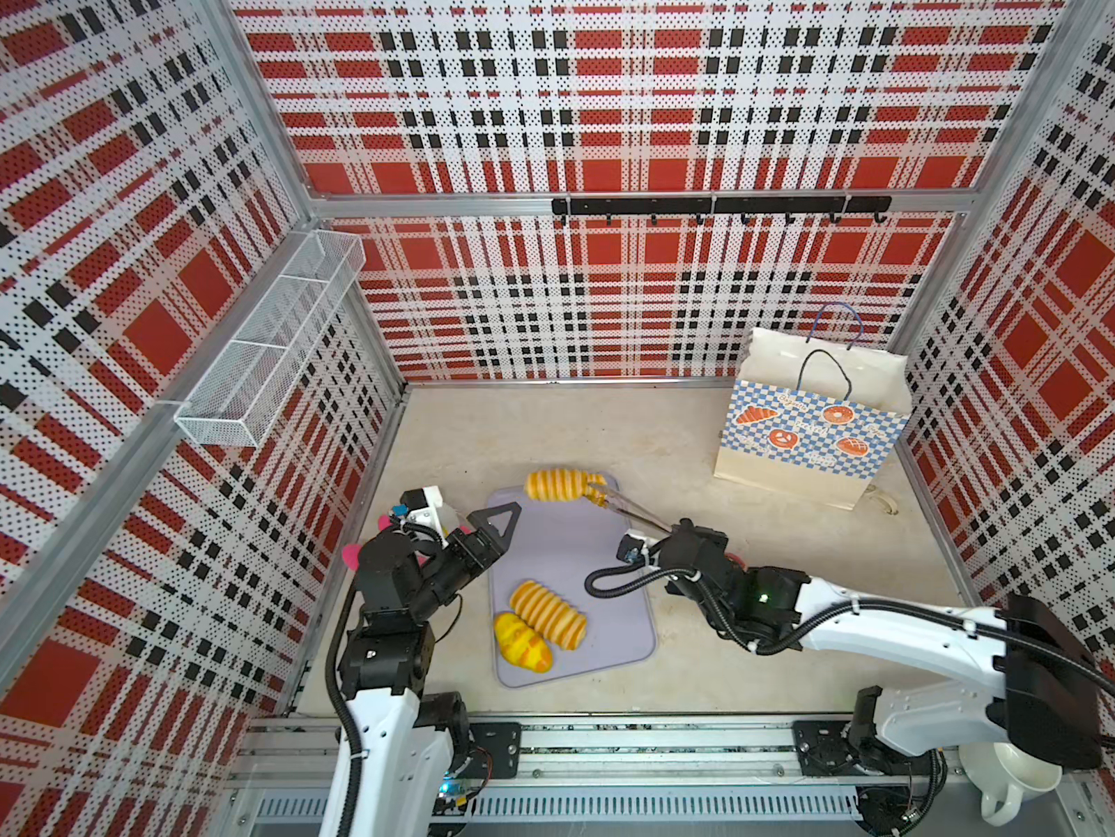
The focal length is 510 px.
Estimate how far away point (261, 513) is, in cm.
81.0
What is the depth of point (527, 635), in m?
0.828
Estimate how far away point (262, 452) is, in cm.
81.0
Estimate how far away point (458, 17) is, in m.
0.720
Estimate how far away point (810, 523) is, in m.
0.982
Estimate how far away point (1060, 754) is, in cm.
43.6
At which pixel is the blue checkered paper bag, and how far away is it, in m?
(813, 415), 0.865 m
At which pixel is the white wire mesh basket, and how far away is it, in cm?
(237, 402), 69.2 cm
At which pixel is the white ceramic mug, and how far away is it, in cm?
(1006, 810), 64.4 cm
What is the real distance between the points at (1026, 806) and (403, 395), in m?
1.334
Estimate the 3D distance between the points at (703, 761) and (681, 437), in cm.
61.1
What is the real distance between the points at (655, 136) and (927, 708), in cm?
88.5
